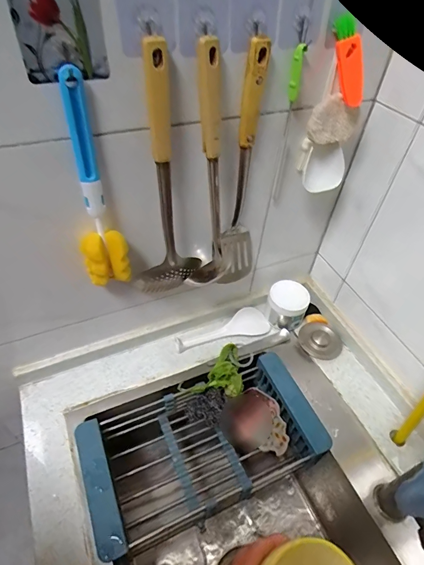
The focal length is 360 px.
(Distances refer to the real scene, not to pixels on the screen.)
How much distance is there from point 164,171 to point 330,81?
24.5cm

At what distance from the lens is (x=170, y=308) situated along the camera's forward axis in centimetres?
65.8

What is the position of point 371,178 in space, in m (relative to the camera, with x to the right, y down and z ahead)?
(0.253, -0.165, 0.564)

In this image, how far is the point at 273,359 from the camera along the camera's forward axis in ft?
2.245

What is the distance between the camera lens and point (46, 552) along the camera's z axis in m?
0.466

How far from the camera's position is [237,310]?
2.439ft

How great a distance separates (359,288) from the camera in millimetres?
663

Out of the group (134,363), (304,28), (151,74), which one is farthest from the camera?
(134,363)

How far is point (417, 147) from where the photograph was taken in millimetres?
482

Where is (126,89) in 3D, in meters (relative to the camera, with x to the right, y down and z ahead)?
(-0.091, -0.207, 0.381)

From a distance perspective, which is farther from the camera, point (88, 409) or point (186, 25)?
point (88, 409)

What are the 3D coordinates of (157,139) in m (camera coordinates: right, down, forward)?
(-0.060, -0.158, 0.394)

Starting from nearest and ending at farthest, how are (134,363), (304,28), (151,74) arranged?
(151,74), (304,28), (134,363)

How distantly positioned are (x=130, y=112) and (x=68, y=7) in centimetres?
11.1

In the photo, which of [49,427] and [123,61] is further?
[49,427]

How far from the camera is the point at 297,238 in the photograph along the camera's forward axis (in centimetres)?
68.9

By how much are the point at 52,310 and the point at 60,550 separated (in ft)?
1.050

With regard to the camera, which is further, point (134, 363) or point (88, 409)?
point (134, 363)

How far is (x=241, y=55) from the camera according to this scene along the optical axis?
39.5cm

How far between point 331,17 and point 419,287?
40.1cm

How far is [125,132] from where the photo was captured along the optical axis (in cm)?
40.2

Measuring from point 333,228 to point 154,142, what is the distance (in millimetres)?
424

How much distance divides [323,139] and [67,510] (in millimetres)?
621
